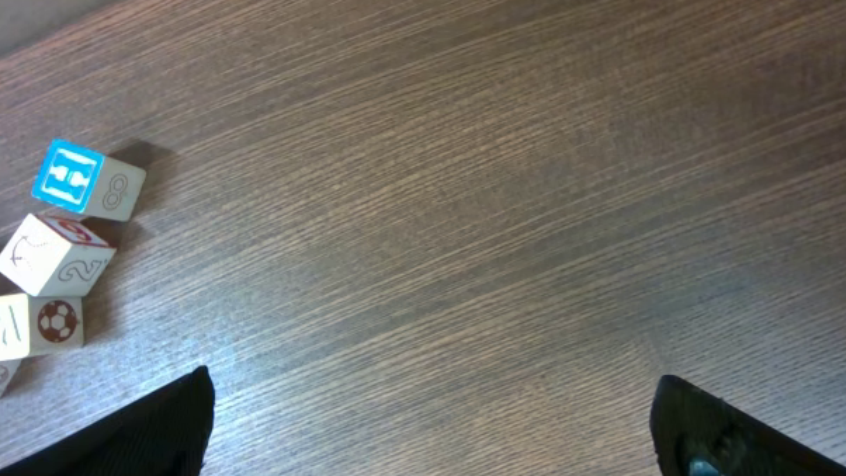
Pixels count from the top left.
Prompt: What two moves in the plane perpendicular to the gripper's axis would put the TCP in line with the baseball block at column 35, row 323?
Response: 18.8cm left / 5.7cm down

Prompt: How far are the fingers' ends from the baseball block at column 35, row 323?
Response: 22.1cm

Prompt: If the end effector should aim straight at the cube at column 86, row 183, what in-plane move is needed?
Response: 16.6cm left / 0.2cm up

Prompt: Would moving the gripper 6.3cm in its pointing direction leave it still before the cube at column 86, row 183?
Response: yes

